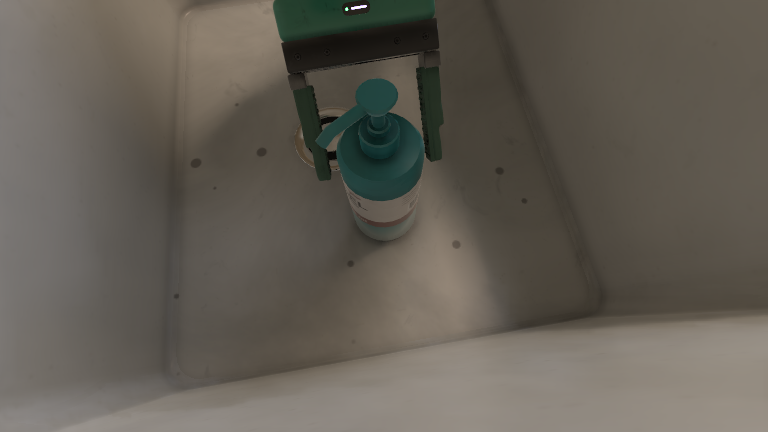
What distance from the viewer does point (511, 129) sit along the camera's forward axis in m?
0.434

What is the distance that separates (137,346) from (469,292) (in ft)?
1.027

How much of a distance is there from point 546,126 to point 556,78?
0.177 ft

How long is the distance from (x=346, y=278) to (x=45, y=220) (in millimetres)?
244

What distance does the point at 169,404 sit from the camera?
247mm

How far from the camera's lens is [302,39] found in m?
0.248

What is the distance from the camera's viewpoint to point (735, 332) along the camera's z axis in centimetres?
14.3

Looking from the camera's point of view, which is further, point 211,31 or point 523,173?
point 211,31

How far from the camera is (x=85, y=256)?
28.2 cm

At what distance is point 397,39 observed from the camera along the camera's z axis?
25.4 cm

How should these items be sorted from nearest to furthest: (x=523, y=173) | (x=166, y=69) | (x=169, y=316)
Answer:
(x=169, y=316) < (x=523, y=173) < (x=166, y=69)

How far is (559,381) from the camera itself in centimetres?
11.4

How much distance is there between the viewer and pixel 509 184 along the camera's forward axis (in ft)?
1.340

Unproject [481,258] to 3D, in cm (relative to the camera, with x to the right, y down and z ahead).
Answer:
(10.3, 4.5, 38.0)

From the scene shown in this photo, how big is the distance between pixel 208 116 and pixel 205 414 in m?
0.380

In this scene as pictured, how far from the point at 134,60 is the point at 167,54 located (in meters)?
0.078

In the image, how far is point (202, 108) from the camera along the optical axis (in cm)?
45.7

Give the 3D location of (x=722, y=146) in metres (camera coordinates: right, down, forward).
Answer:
(0.214, -0.044, 0.226)

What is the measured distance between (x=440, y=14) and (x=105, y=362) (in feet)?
1.785

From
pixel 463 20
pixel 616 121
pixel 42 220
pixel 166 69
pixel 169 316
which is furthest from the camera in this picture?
pixel 463 20

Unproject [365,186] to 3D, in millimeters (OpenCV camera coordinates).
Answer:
(-14, -22, 262)

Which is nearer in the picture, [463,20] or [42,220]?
[42,220]

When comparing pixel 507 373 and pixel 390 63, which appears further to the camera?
pixel 390 63
